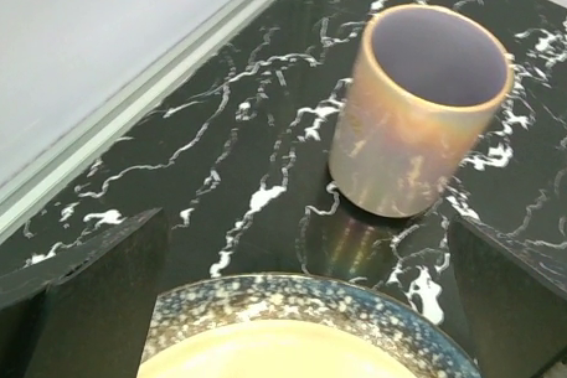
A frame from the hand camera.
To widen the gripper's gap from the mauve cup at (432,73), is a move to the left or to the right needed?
left
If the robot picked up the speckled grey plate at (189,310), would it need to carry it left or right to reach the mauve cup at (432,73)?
right
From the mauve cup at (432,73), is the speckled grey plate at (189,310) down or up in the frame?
down
